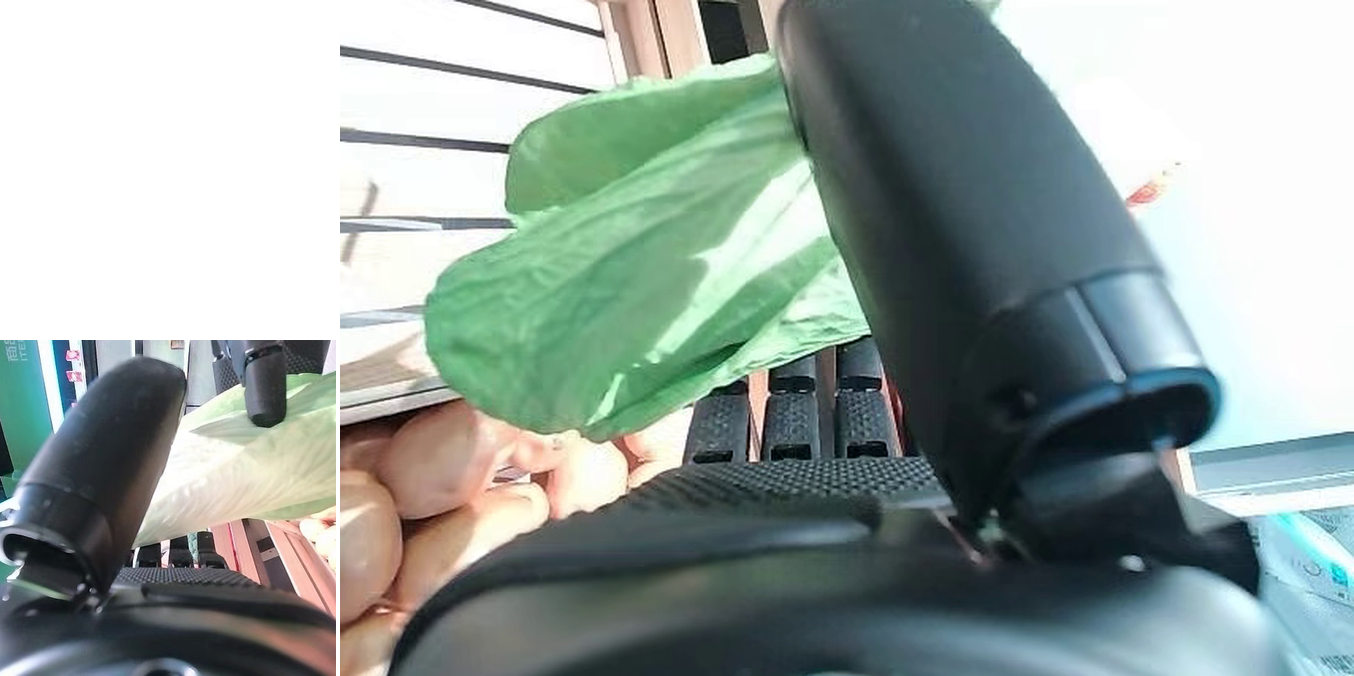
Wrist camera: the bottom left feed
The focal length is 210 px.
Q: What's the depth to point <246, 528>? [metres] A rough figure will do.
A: 0.57 m
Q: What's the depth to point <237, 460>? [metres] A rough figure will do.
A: 0.12 m
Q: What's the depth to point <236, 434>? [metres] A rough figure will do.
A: 0.13 m
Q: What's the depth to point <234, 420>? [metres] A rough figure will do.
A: 0.13 m
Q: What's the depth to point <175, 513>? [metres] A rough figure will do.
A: 0.13 m
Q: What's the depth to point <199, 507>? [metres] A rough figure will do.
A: 0.13 m
